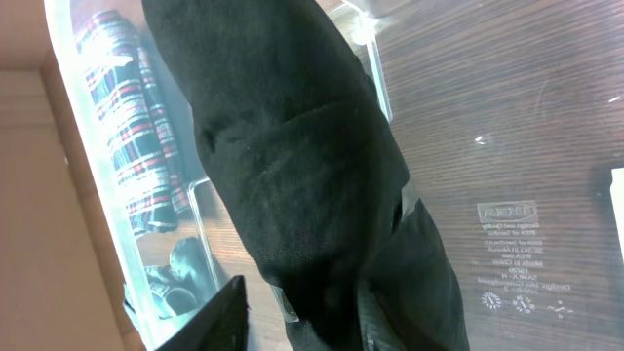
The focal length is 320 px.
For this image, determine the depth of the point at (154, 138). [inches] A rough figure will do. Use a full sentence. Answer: From where the picture was taken, the point at (154, 138) is about 12 inches away.
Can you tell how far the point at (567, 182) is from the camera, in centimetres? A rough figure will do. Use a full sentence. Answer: The z-distance from the camera to the point at (567, 182) is 14 centimetres.
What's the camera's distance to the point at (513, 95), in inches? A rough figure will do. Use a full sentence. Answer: The point at (513, 95) is at a depth of 6 inches.
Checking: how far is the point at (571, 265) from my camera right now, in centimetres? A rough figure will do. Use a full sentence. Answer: The distance between the lens and the point at (571, 265) is 15 centimetres.
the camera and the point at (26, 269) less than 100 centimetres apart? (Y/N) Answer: Y
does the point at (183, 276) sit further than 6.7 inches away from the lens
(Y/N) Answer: Y
